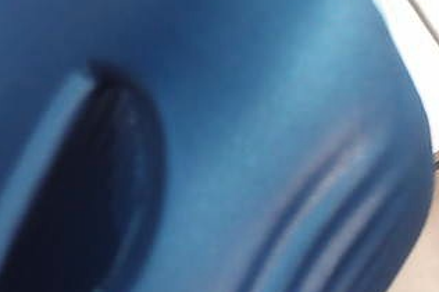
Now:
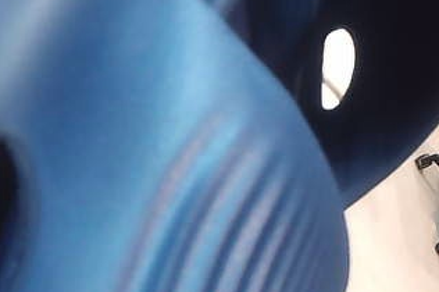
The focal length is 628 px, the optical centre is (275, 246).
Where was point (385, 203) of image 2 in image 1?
out of view
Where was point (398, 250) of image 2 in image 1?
out of view
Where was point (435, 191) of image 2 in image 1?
out of view
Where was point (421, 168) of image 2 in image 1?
out of view
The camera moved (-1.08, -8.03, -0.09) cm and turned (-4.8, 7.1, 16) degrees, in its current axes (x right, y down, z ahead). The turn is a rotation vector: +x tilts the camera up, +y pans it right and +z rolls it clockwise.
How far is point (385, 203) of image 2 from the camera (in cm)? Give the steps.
In image 1: out of view, so can't triangulate
Depth by eye ≈ 249.1 cm
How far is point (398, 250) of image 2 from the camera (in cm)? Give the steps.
In image 1: out of view, so can't triangulate
Depth by eye ≈ 246.2 cm
